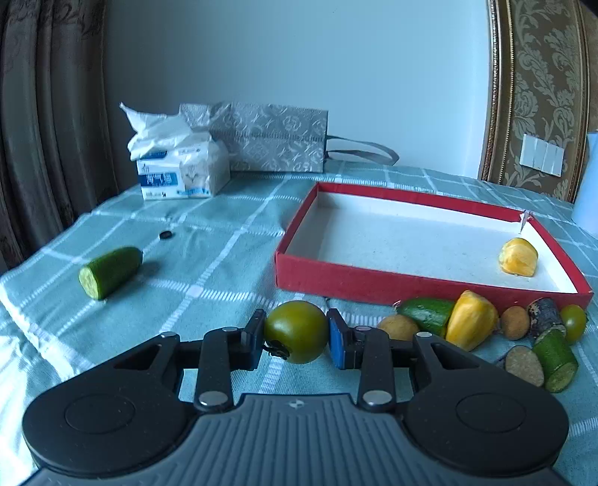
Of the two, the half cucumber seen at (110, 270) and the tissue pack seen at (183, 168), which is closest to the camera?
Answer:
The half cucumber
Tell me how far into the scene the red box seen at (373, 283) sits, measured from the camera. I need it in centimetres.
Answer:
Approximately 19 cm
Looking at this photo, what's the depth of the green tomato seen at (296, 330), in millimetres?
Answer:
Approximately 125 mm
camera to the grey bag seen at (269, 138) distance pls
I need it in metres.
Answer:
Approximately 0.48 m
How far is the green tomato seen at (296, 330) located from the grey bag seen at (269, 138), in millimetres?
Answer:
Approximately 428 mm
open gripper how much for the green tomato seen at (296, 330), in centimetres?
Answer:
Approximately 3 cm
